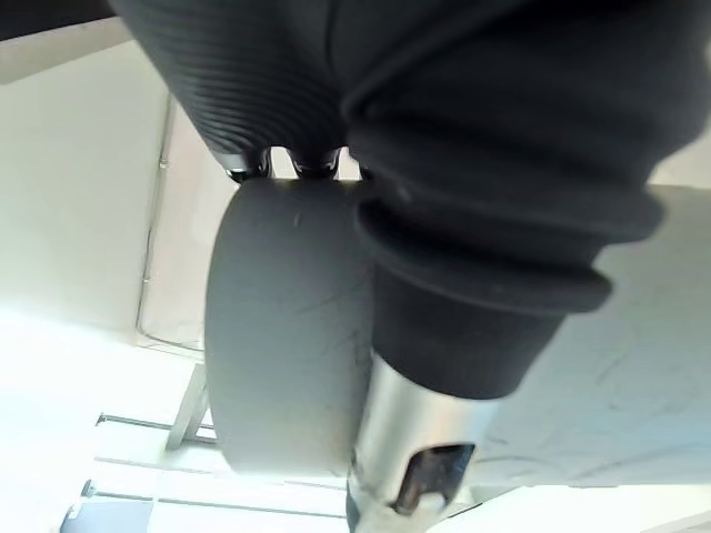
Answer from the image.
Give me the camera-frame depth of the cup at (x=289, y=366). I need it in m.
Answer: About 0.089 m.
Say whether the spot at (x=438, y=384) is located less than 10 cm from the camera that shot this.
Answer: Yes.
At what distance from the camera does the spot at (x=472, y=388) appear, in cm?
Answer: About 6.5 cm.
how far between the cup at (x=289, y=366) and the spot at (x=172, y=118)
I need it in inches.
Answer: About 23.2 in.
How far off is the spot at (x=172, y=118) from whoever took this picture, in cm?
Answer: About 52.9 cm.
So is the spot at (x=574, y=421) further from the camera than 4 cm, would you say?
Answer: Yes.
